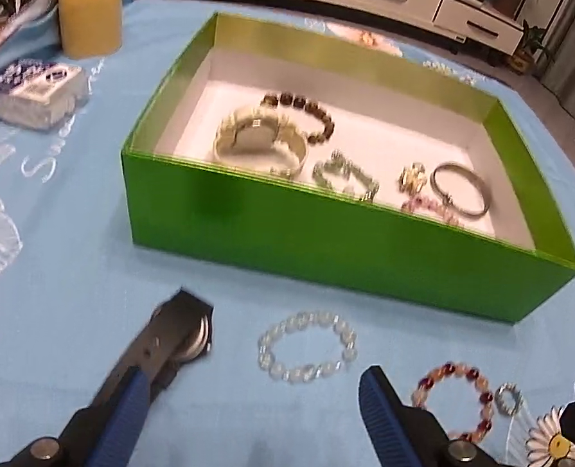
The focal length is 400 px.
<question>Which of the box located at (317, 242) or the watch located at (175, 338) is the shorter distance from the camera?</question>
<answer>watch</answer>
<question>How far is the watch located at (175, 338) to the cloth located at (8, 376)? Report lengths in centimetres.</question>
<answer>9.6</answer>
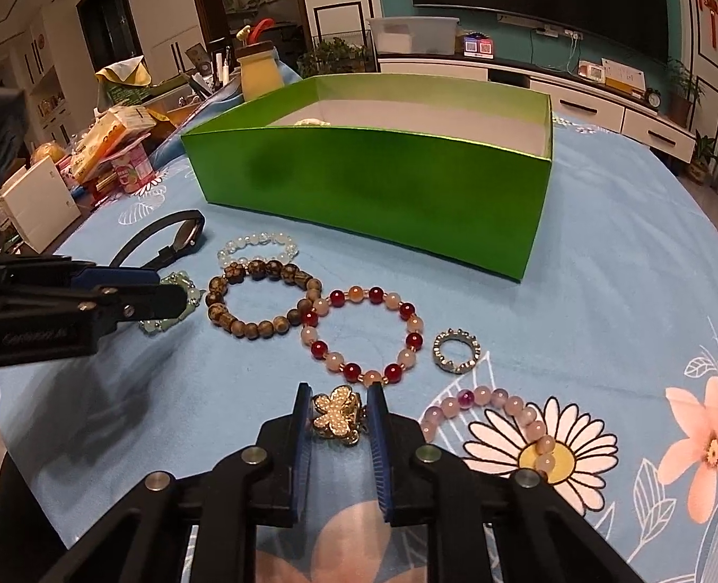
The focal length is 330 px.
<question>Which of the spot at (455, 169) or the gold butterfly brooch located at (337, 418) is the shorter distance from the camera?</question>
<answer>gold butterfly brooch located at (337, 418)</answer>
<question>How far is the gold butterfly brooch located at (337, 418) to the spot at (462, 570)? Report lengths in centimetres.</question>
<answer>8.6</answer>
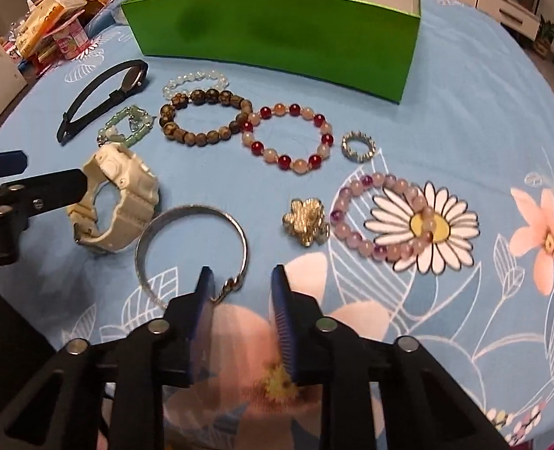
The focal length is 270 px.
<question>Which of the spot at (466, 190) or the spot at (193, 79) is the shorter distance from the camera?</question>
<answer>spot at (466, 190)</answer>
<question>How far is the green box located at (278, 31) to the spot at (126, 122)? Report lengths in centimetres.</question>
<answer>14.2</answer>
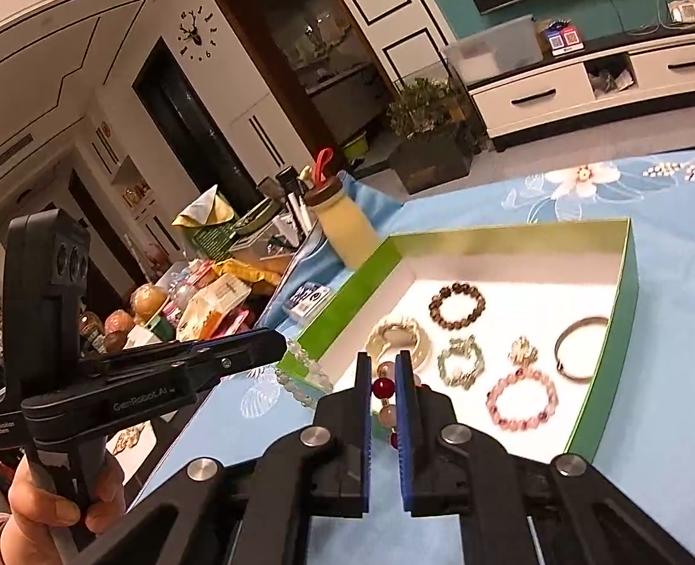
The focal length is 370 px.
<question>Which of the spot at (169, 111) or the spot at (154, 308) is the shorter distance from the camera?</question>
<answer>spot at (154, 308)</answer>
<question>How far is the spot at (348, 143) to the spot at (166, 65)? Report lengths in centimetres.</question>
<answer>211.0</answer>
